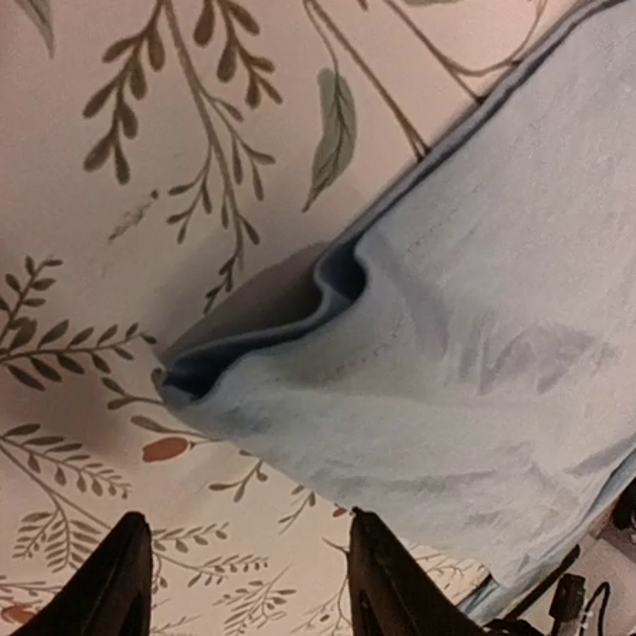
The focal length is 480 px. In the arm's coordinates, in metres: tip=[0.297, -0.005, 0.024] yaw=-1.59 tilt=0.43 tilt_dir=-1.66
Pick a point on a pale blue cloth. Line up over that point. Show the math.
Pale blue cloth: pixel (490, 353)
Going straight down, the gripper lands at: (207, 456)
Offset right in the image ≈ 0.100 m
Offset up in the image ≈ 0.002 m
Image right, in the arm's axes = (cos(yaw), sin(yaw)) = (cos(-1.59), sin(-1.59)) = (-0.019, -1.000)
Image up, in the arm's axes = (-sin(yaw), cos(yaw)) = (1.000, -0.019)
Move = offset right * image right + offset up * image up = 0.100 * (-0.019, -1.000) + 0.002 * (1.000, -0.019) = (0.000, -0.100) m
Goal = tip + move = (0.297, -0.005) + (0.000, -0.100) = (0.297, -0.105) m
Length of the move = sqrt(0.000^2 + (-0.100)^2) = 0.100 m
Lined up before the move (within 0.02 m)? 0.100 >= 0.02, so no
